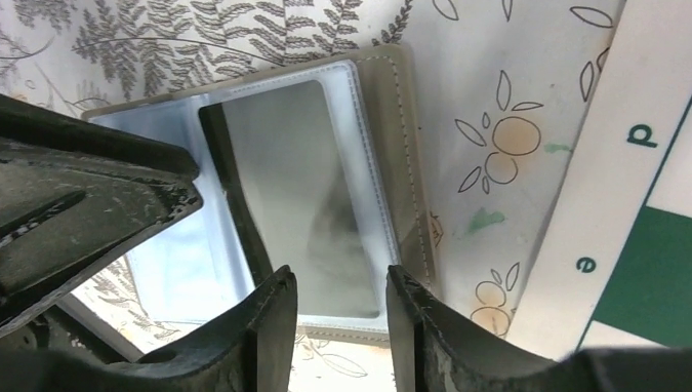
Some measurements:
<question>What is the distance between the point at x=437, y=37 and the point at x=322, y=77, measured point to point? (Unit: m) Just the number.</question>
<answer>0.037</answer>
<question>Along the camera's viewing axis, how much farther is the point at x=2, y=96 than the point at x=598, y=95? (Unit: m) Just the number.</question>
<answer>0.037</answer>
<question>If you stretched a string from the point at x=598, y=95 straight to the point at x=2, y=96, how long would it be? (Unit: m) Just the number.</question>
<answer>0.184</answer>
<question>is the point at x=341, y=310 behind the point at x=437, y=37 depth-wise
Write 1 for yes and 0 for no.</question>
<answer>1</answer>
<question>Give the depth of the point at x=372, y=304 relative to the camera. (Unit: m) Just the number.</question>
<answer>0.161</answer>
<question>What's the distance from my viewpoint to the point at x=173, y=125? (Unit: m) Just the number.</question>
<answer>0.179</answer>
